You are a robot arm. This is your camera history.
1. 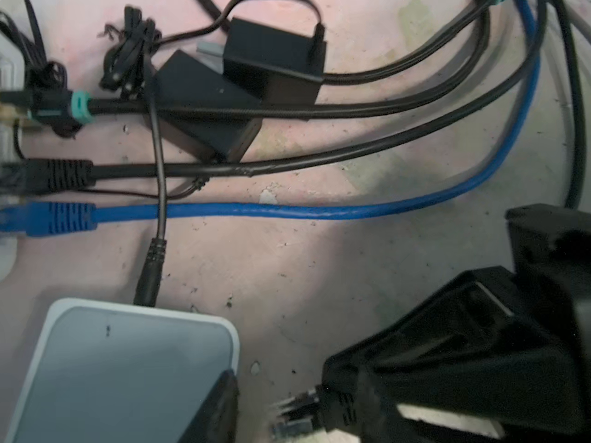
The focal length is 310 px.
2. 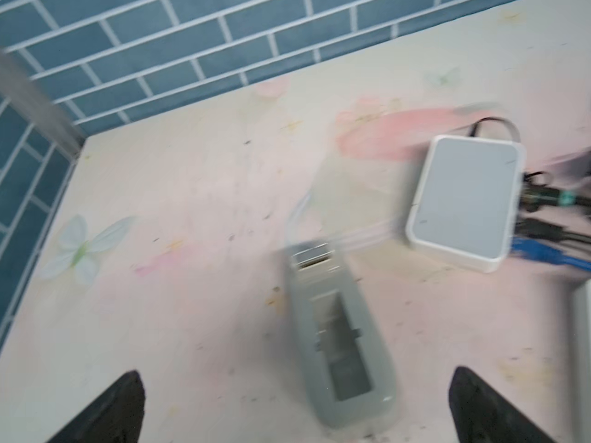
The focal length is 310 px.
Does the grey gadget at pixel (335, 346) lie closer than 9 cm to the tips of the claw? No
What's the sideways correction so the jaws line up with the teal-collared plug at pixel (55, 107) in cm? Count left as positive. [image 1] 9.5
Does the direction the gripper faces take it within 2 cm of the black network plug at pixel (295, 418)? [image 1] No
